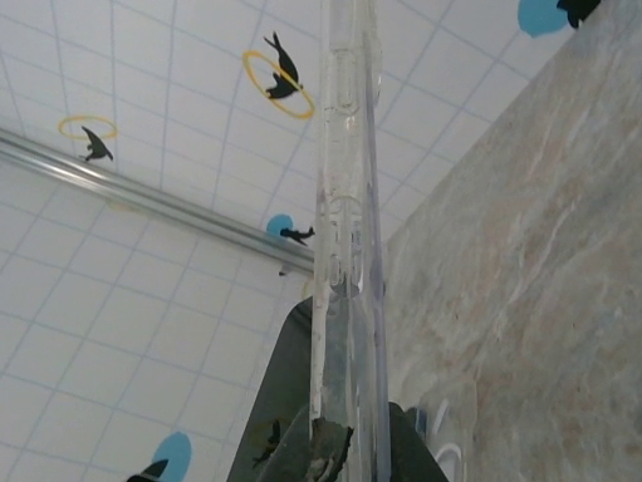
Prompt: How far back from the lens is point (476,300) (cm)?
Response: approx. 41.8 centimeters

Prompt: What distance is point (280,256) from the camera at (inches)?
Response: approx. 33.9 inches

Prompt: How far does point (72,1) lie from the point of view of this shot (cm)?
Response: approx. 57.4 centimeters

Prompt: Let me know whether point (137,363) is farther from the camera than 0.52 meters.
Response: yes

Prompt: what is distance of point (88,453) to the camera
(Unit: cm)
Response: approx. 65.5 centimeters

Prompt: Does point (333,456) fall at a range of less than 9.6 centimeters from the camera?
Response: yes

